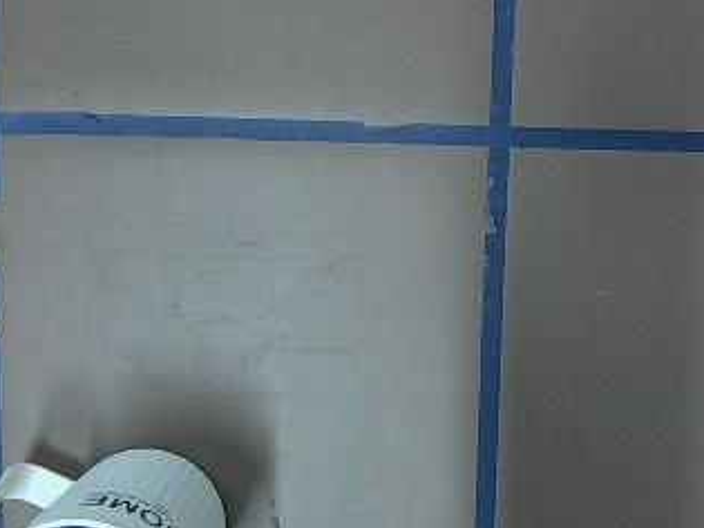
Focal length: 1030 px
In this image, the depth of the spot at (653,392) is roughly 49.7 cm.
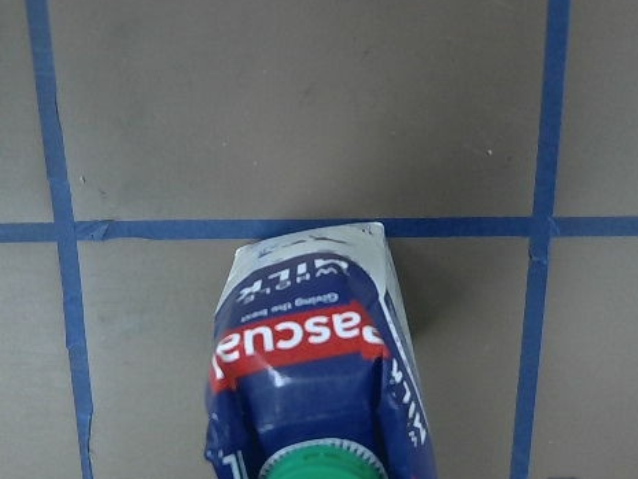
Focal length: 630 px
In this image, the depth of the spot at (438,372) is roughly 33.5 cm.
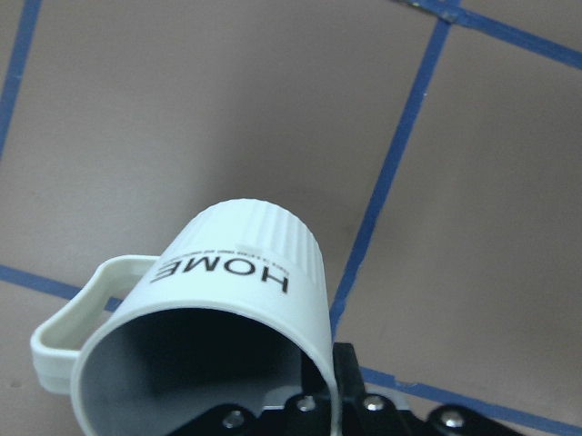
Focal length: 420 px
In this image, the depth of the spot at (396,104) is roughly 26.3 cm.
